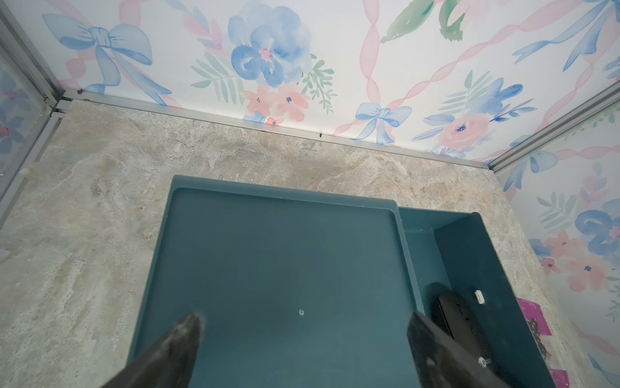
Input: Would moving the gripper 30 cm in its pointing direction leave it still before the top drawer at pixel (475, 262)? Reply YES or NO.
Output: NO
Input: The top drawer at pixel (475, 262) is on the left or the right of the end effector?
Output: right
